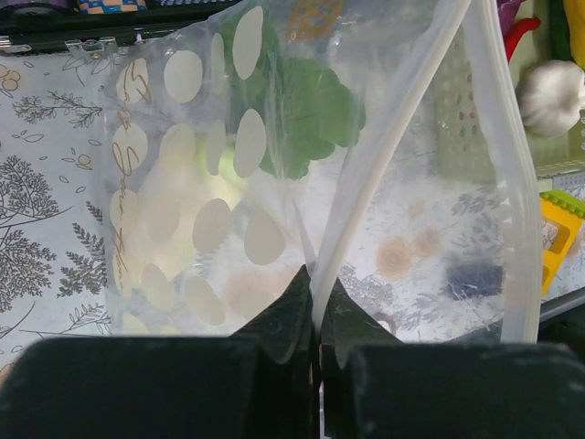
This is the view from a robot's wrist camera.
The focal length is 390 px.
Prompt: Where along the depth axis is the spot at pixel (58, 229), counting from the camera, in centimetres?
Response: Around 29.0 centimetres.

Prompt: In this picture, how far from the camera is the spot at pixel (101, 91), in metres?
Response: I'd estimate 0.289 metres.

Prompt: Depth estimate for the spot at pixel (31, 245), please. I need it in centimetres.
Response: Approximately 28.5 centimetres.

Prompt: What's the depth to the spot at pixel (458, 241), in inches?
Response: About 15.9 inches.

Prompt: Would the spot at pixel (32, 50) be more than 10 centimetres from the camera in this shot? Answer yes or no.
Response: Yes

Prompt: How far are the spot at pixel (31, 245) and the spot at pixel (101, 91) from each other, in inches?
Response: Looks like 4.6 inches.

